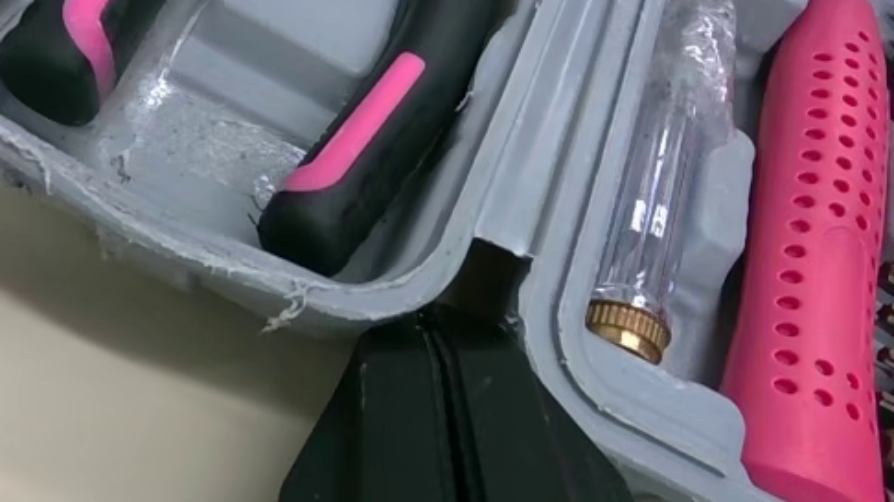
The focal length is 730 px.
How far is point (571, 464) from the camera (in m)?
0.06
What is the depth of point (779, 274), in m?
0.10
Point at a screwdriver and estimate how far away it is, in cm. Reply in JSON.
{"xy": [799, 377], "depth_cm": 9.5}
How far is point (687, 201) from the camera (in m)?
0.11
